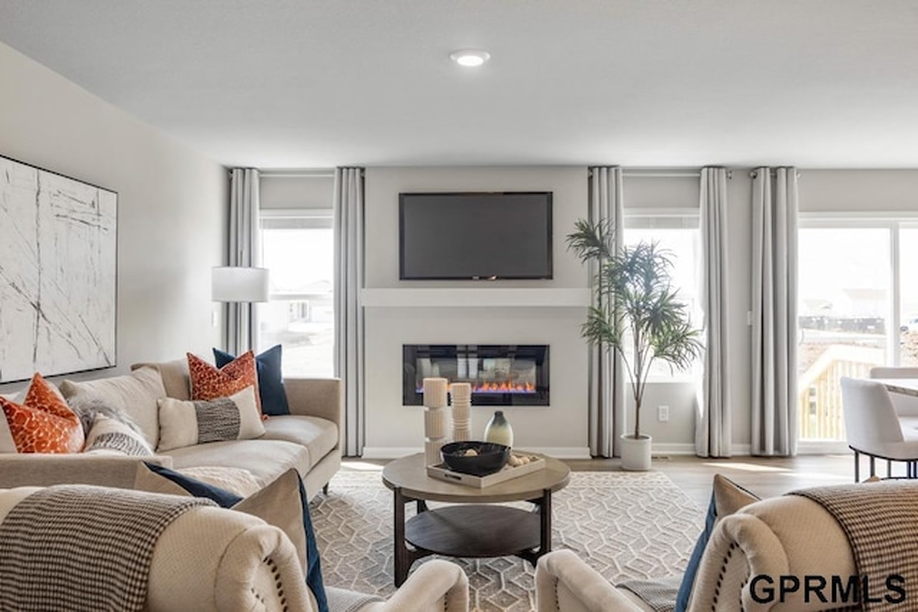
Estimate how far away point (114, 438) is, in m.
2.590
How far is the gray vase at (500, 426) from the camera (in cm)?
335.2
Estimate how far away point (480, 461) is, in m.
2.926
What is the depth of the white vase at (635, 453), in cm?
502.0
